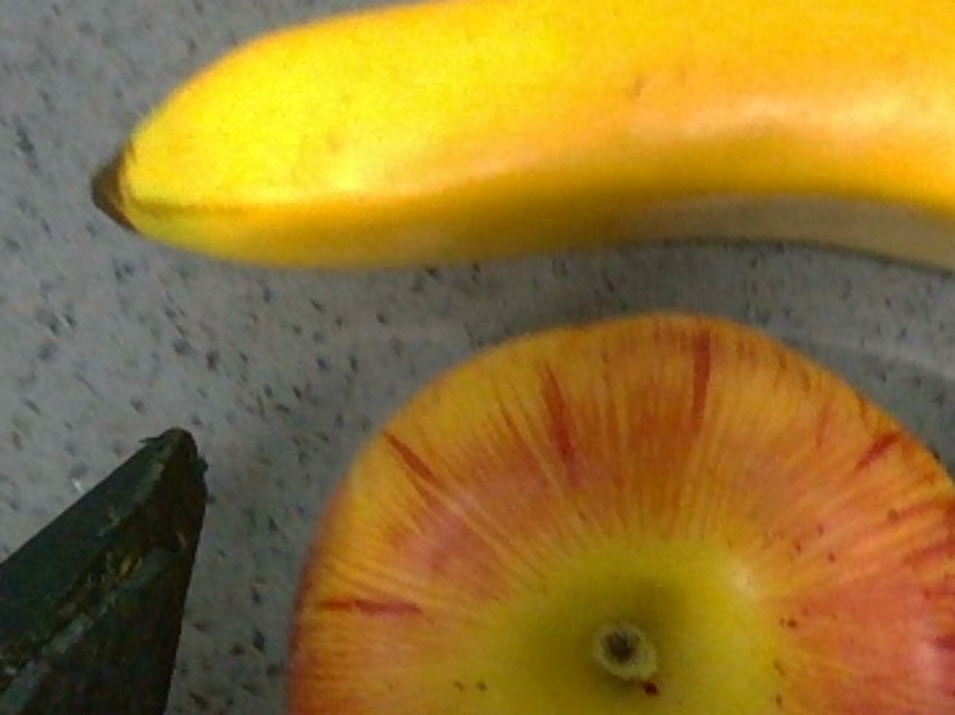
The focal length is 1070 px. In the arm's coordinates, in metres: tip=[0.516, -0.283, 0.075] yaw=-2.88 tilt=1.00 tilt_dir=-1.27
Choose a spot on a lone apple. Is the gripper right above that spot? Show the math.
Lone apple: pixel (654, 622)
Going straight down, the gripper lands at: (625, 447)
Gap right in the image ≈ 0.001 m
Gap up in the image ≈ -0.018 m
Image right, in the arm's axes = (cos(yaw), sin(yaw)) = (cos(-2.88), sin(-2.88)) = (-0.966, -0.259)
Image up, in the arm's axes = (-sin(yaw), cos(yaw)) = (0.259, -0.966)
Move = gap right × image right + gap up × image up = 0.001 × (-0.966, -0.259) + (-0.018) × (0.259, -0.966) = (-0.006, 0.017) m
New position = tip + move = (0.516, -0.283) + (-0.006, 0.017) = (0.510, -0.266) m
Length of the move = √((-0.006)² + 0.017²) = 0.018 m
Lined up (within 0.02 m)? 0.018 < 0.02, so yes
